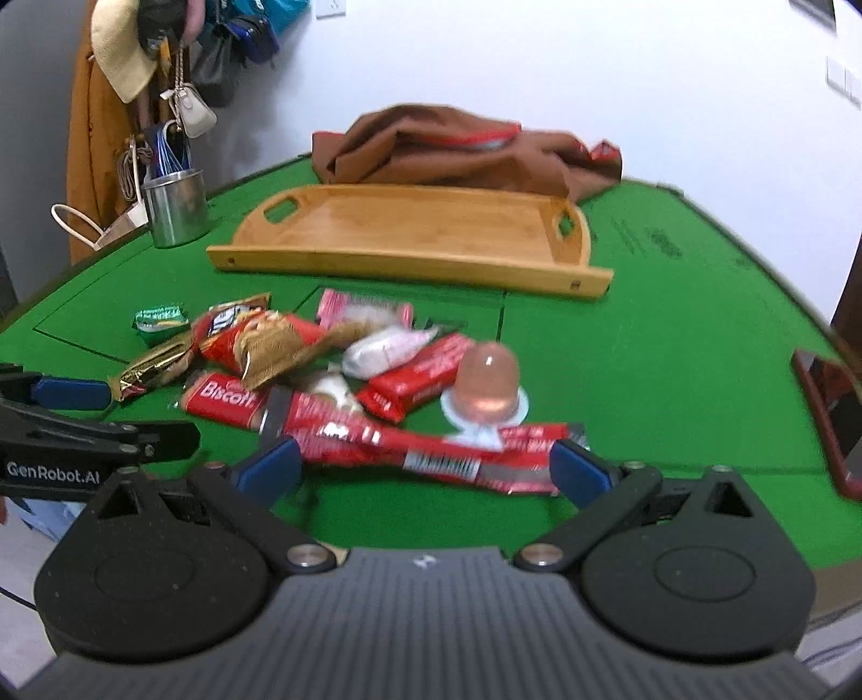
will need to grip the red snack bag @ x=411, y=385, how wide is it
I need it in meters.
0.024 meters.

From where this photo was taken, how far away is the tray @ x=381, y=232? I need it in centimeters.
41.9 centimeters.

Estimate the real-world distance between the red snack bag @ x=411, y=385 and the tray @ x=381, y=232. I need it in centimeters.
25.5 centimeters.

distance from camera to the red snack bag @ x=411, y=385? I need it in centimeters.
21.0 centimeters.

